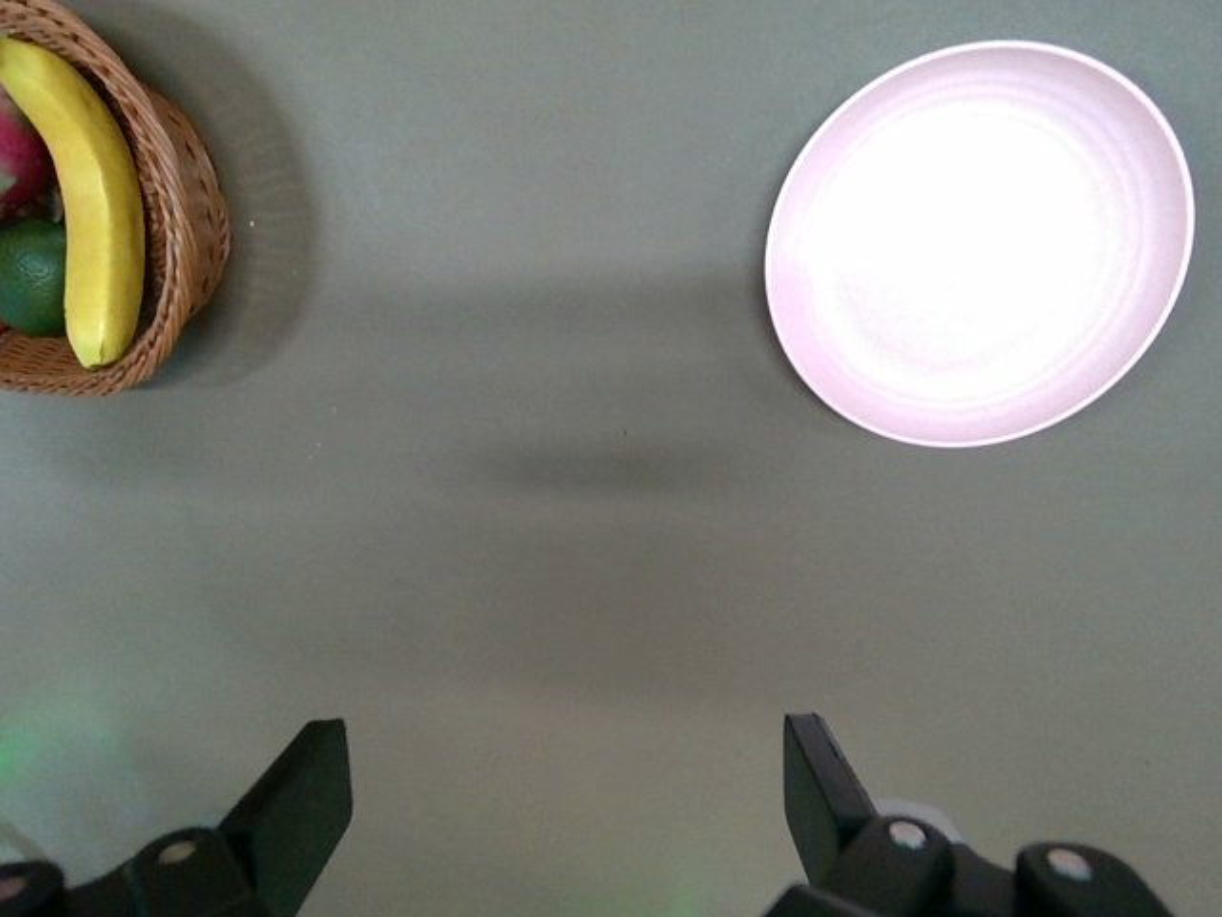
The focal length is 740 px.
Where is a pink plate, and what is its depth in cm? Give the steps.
Pixel: (978, 237)
Edge pixels: (841, 105), (1116, 381)
Apparent size = √((1116 - 841)² + (381 - 105)²) = 390 px
True size ≈ 19.8 cm
Distance from the camera = focal length × true size / apparent size = 740 × 19.8 / 390 = 37.6 cm
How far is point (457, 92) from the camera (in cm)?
43.1
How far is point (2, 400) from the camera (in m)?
0.607
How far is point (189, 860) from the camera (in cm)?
10.1
